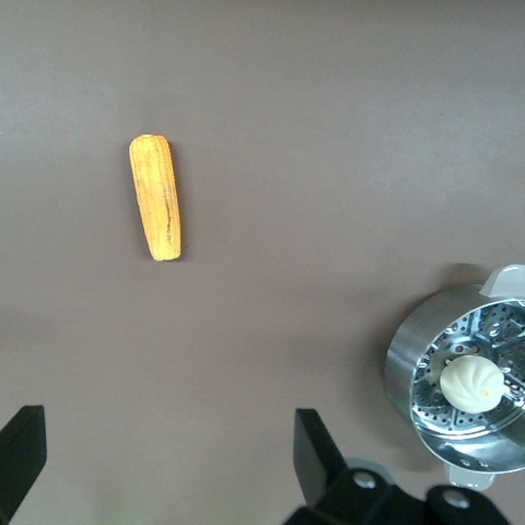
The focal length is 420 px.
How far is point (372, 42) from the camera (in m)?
0.52
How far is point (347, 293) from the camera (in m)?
0.58
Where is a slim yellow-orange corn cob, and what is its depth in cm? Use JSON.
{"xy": [155, 197], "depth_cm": 51.0}
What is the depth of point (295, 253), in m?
0.57
